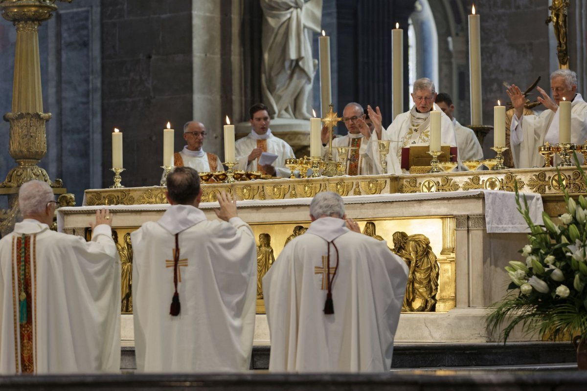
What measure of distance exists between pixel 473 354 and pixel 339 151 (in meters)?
2.68

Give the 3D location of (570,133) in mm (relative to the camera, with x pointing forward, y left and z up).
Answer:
(13290, -1818, 409)

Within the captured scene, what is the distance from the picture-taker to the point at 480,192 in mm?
12590

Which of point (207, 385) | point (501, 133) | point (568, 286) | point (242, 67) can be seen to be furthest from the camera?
point (242, 67)

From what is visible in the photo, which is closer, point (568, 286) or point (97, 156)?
point (568, 286)

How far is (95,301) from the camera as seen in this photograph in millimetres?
10996

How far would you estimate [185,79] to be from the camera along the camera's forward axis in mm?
22996

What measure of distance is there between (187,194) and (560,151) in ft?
11.2

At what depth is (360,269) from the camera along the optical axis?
10447 mm

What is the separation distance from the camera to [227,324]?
35.0 ft

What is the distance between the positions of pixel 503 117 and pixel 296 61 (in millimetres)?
9740

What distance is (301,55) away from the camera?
74.4 feet

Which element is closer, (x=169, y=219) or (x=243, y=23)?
(x=169, y=219)

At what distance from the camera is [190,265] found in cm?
1058

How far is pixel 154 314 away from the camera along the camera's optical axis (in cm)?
1065

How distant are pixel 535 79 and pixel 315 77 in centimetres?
1237

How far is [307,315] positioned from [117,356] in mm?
1249

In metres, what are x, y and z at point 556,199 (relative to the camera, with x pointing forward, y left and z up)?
(12.96, -1.68, -0.03)

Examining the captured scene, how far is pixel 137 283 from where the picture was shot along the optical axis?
10.8 meters

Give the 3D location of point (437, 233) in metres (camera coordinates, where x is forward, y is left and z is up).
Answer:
(13.27, -0.94, -0.25)

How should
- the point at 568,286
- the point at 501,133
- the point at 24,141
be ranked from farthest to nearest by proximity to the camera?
1. the point at 24,141
2. the point at 501,133
3. the point at 568,286

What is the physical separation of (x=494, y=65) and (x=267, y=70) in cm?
263

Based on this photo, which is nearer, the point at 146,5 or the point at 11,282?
the point at 11,282
